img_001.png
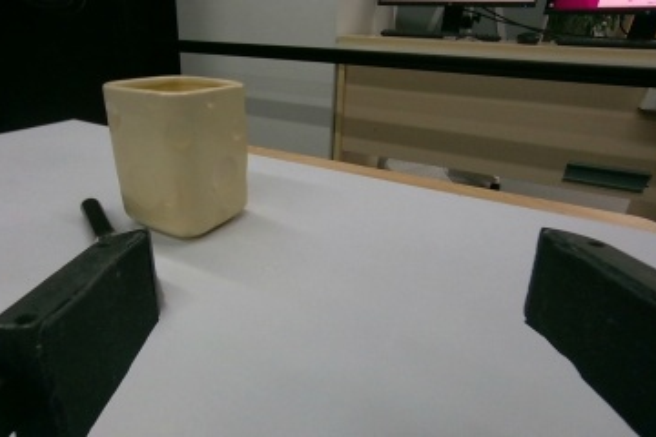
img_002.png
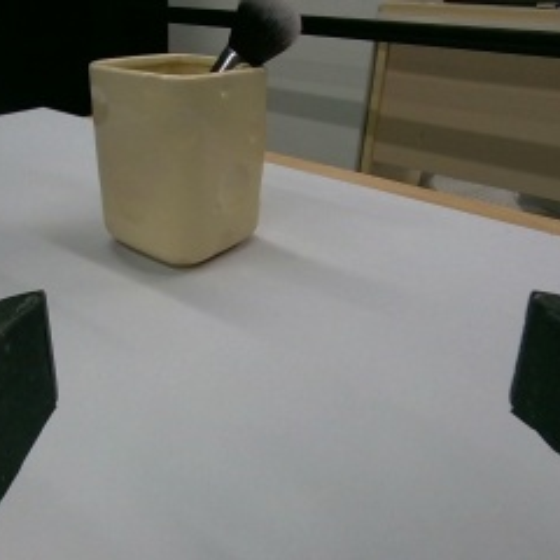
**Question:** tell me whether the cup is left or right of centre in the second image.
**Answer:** left

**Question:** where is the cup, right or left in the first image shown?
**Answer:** left

